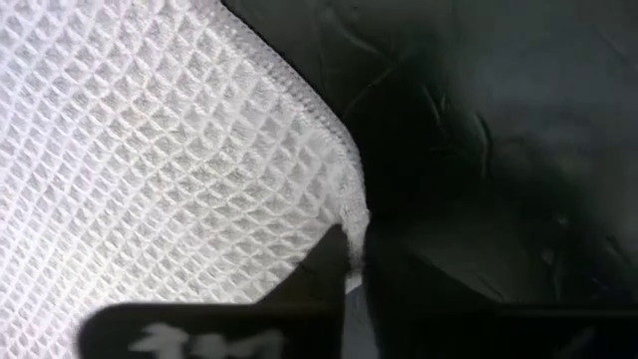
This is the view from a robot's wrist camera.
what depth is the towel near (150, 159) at approx. 10.7 cm
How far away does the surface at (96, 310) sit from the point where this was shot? approx. 13.4 cm
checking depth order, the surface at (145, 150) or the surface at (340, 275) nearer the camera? the surface at (340, 275)
